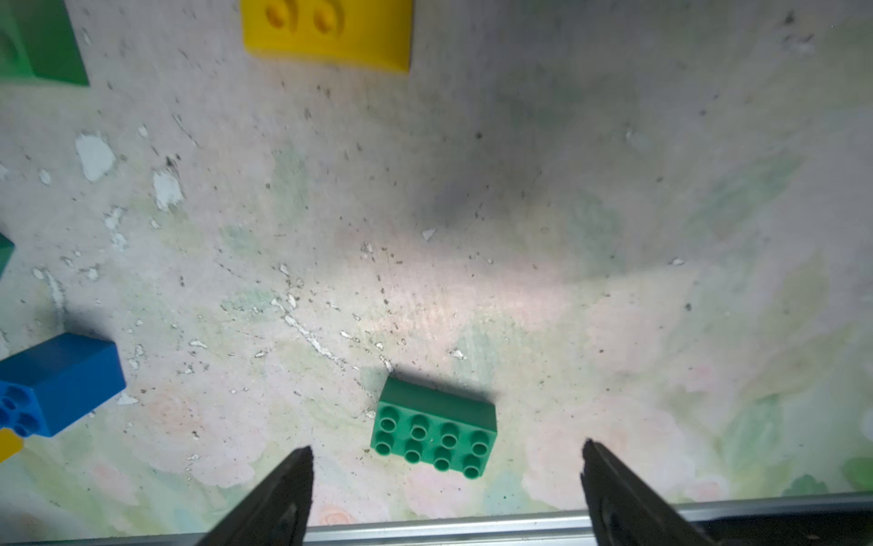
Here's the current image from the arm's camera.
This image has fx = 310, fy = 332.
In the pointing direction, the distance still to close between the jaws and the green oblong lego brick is 51 millimetres.
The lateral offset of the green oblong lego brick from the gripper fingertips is 4 millimetres to the left.
